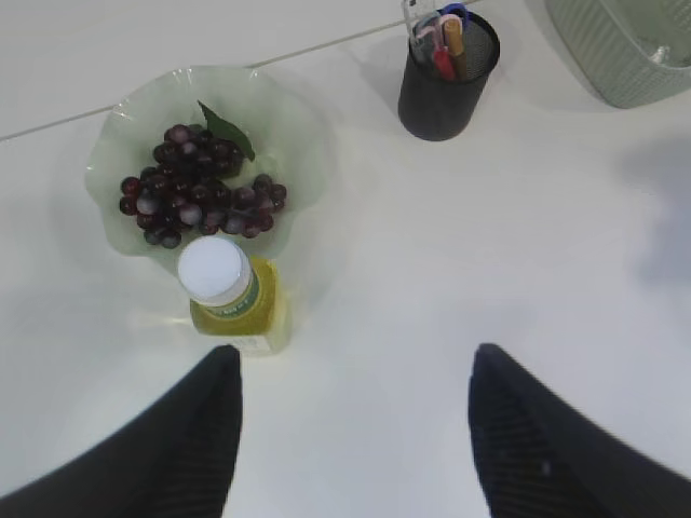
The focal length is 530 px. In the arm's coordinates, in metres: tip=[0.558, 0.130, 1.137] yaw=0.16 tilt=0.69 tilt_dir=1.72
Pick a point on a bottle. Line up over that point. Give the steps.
Bottle: at (239, 302)
Going straight down, the gripper lands at: (346, 410)
Gap right in the picture ~ -0.068 m
Gap up in the picture ~ 0.060 m
Picture right, in the arm's axes = (cos(yaw), sin(yaw)) = (cos(0.16), sin(0.16)) = (0.987, 0.159)
Picture up, in the arm's axes = (-sin(yaw), cos(yaw)) = (-0.159, 0.987)
Move = gap right * picture right + gap up * picture up = -0.068 * (0.987, 0.159) + 0.060 * (-0.159, 0.987) = (-0.077, 0.048) m
New position = tip + move = (0.558, 0.130) + (-0.077, 0.048) = (0.481, 0.178) m
Length of the move = sqrt((-0.077)**2 + 0.048**2) = 0.091 m
Lined up before moving (within 0.02 m)? 0.091 >= 0.02, so no
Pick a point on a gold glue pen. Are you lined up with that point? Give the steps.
Gold glue pen: at (451, 26)
Going straight down, the gripper lands at: (346, 410)
Gap right in the picture ~ 0.084 m
Gap up in the picture ~ 0.303 m
Picture right, in the arm's axes = (cos(yaw), sin(yaw)) = (cos(0.16), sin(0.16)) = (0.987, 0.159)
Picture up, in the arm's axes = (-sin(yaw), cos(yaw)) = (-0.159, 0.987)
Move = gap right * picture right + gap up * picture up = 0.084 * (0.987, 0.159) + 0.303 * (-0.159, 0.987) = (0.035, 0.312) m
New position = tip + move = (0.558, 0.130) + (0.035, 0.312) = (0.593, 0.442) m
Length of the move = sqrt(0.035**2 + 0.312**2) = 0.314 m
Lined up (within 0.02 m)? 0.314 >= 0.02, so no
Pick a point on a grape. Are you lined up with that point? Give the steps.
Grape: at (127, 202)
Going straight down, the gripper lands at: (346, 410)
Gap right in the picture ~ -0.192 m
Gap up in the picture ~ 0.169 m
Picture right, in the arm's axes = (cos(yaw), sin(yaw)) = (cos(0.16), sin(0.16)) = (0.987, 0.159)
Picture up, in the arm's axes = (-sin(yaw), cos(yaw)) = (-0.159, 0.987)
Move = gap right * picture right + gap up * picture up = -0.192 * (0.987, 0.159) + 0.169 * (-0.159, 0.987) = (-0.216, 0.136) m
New position = tip + move = (0.558, 0.130) + (-0.216, 0.136) = (0.342, 0.266) m
Length of the move = sqrt((-0.216)**2 + 0.136**2) = 0.255 m
Lined up (within 0.02 m)? 0.255 >= 0.02, so no
